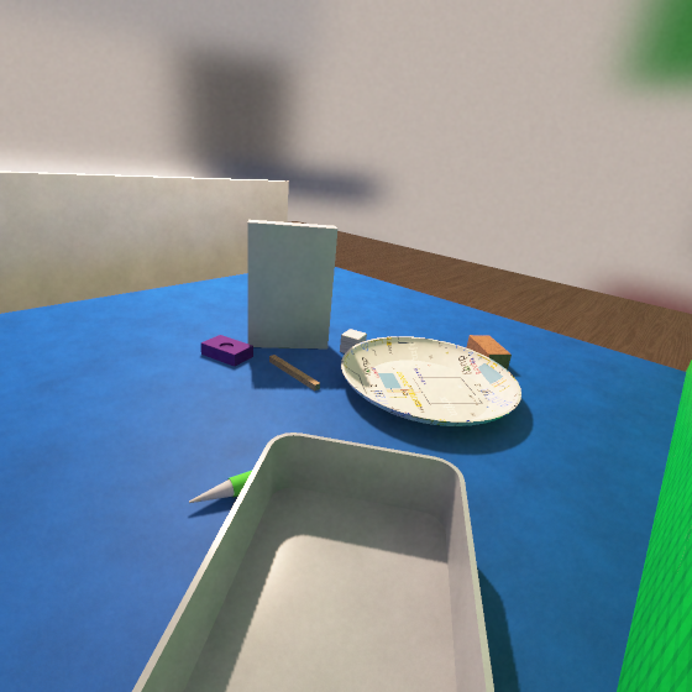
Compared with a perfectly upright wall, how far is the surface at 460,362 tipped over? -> 58°
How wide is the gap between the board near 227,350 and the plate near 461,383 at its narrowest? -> 5.5 inches
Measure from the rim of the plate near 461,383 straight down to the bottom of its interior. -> 1.0 inches
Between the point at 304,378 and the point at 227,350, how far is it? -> 4.9 inches
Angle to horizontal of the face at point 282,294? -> 90°
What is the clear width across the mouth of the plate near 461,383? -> 9.4 inches
